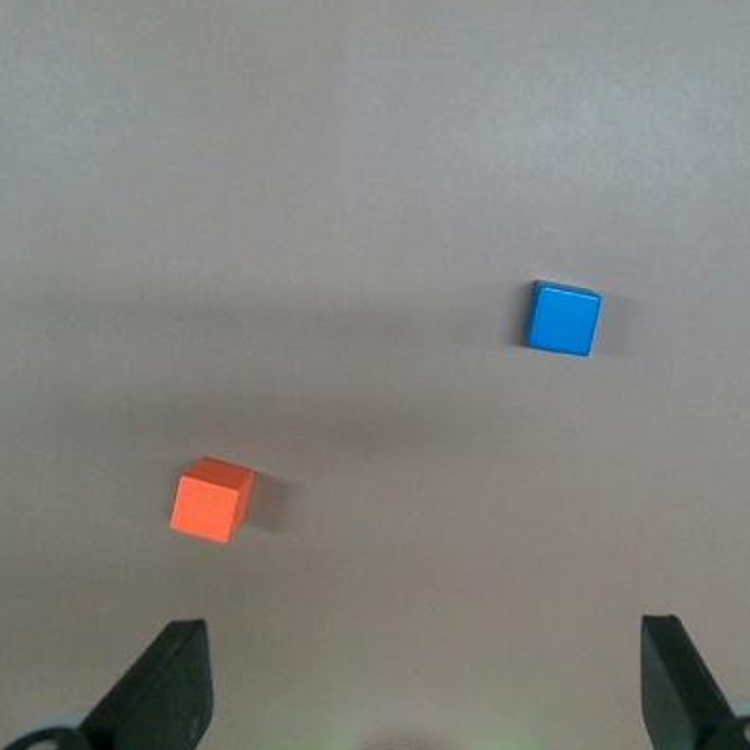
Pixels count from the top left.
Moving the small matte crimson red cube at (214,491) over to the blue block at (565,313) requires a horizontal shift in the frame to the right.
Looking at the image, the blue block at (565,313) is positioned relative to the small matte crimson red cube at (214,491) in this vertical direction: up.
